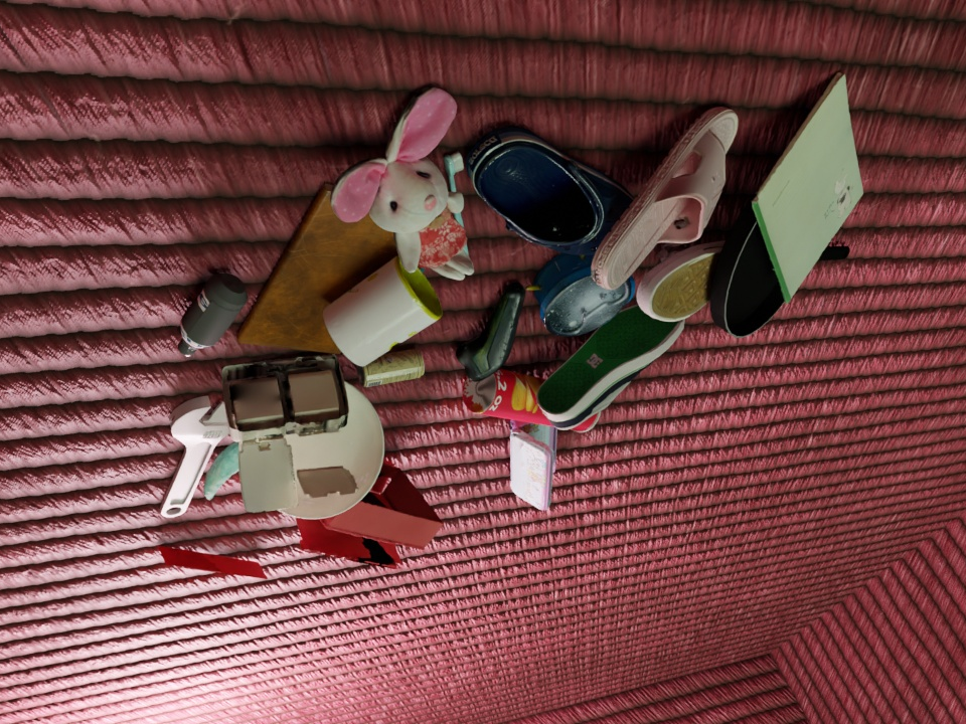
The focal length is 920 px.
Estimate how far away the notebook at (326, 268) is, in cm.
102.8
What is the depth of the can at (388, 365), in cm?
117.4
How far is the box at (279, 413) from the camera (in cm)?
108.6
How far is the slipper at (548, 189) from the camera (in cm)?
99.1
